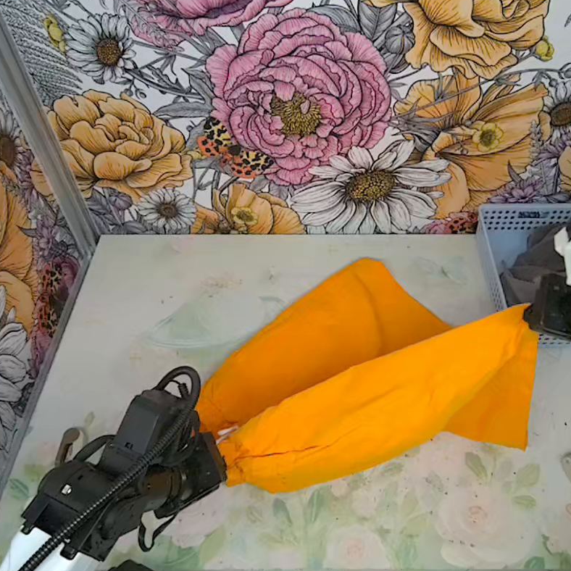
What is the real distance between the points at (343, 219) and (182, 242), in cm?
36.9
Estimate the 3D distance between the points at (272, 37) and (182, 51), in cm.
15.8
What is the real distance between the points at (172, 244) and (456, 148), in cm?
64.7
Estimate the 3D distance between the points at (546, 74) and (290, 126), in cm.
47.4
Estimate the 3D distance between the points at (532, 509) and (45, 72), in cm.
110.0
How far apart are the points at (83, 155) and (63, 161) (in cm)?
4.0
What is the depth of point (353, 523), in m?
0.85
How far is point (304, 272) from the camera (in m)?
1.17
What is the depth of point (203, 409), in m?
0.94
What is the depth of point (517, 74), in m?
0.98
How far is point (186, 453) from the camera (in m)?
0.66
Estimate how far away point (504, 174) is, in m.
1.15
